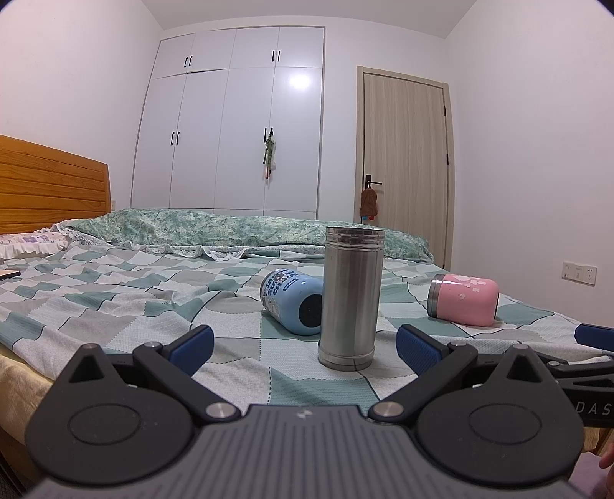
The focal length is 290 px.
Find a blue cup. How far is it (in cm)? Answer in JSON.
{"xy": [293, 303], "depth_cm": 35.2}
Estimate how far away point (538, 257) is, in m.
1.239
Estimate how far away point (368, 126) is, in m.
2.147
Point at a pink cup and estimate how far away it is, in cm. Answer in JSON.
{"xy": [464, 300], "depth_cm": 37.8}
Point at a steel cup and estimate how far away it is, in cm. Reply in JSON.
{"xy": [350, 297], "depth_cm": 26.4}
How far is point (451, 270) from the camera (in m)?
2.252
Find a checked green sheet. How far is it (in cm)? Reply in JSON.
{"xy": [114, 307], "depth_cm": 35.8}
